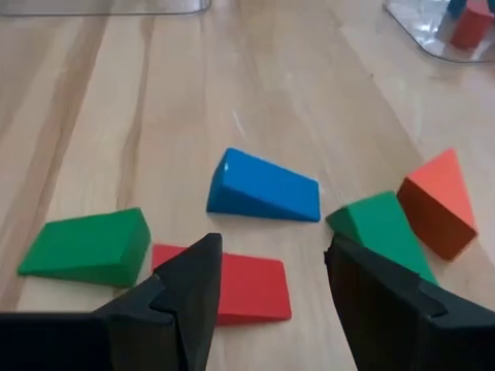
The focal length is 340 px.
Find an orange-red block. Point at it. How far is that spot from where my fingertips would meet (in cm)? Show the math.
Where the fingertips would meet: at (278, 244), depth: about 10.9 cm
Orange-red block: at (440, 201), depth: about 16.0 cm
Forward = object depth - fingertip depth = 16.0 - 10.9 = 5.1 cm
Right of the fingertips: about 8.3 cm
Down from the fingertips: about -1.2 cm
Total distance = sqrt(forward^2 + right^2 + down^2) = sqrt(5.1^2 + 8.3^2 + (-1.2)^2) = 9.8 cm
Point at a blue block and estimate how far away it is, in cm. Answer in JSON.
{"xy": [260, 191], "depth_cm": 17.9}
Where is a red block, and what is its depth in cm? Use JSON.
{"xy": [244, 289], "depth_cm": 14.8}
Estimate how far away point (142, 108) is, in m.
0.250
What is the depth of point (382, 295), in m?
0.071
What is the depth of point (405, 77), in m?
0.283
